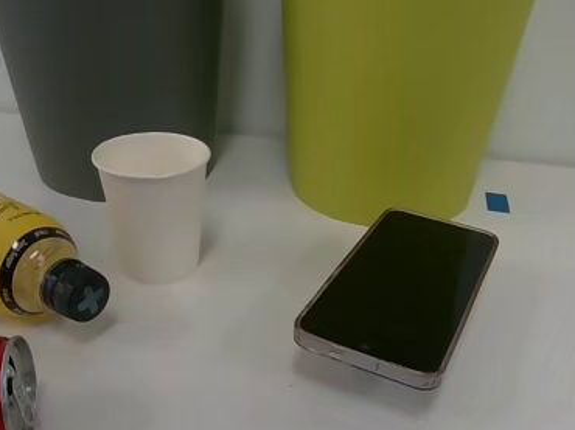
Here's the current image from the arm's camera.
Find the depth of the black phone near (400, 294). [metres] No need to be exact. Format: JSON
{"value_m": 0.34}
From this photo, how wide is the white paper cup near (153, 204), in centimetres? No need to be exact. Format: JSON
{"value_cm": 6}
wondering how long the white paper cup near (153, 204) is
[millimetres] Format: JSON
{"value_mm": 100}
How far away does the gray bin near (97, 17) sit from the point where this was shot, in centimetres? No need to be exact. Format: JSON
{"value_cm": 41}
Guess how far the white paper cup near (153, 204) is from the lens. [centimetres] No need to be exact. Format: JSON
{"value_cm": 36}
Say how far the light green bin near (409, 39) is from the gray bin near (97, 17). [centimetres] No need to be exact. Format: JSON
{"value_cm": 21}
